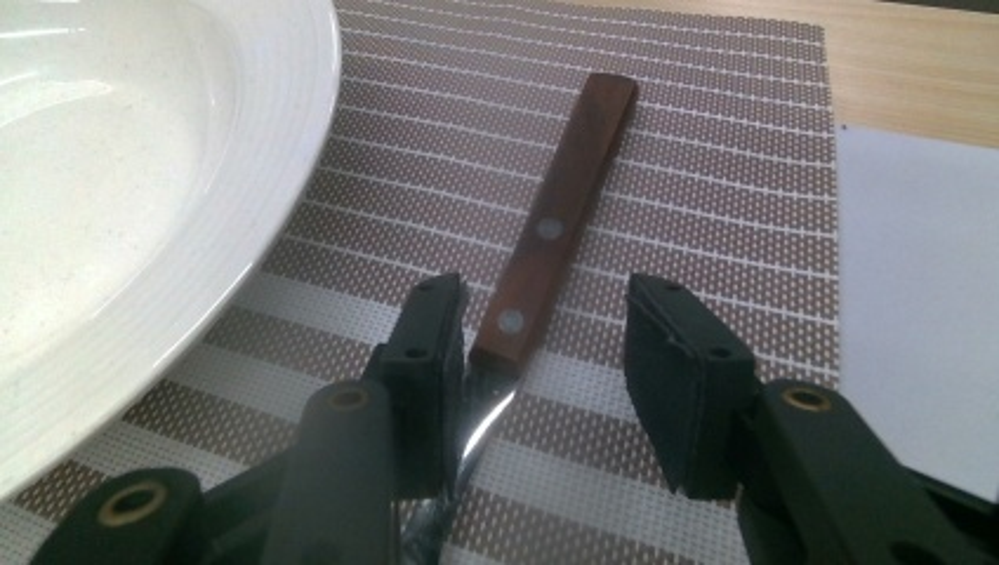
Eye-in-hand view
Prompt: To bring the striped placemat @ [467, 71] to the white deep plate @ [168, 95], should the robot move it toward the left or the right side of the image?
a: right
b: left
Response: b

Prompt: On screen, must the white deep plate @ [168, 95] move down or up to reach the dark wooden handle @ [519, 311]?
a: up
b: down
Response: b

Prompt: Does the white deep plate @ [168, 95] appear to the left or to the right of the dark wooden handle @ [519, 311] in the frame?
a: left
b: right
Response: a

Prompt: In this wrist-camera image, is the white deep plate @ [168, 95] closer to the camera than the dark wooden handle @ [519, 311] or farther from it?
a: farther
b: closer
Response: a

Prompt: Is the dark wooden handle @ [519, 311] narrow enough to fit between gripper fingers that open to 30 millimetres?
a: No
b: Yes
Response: b

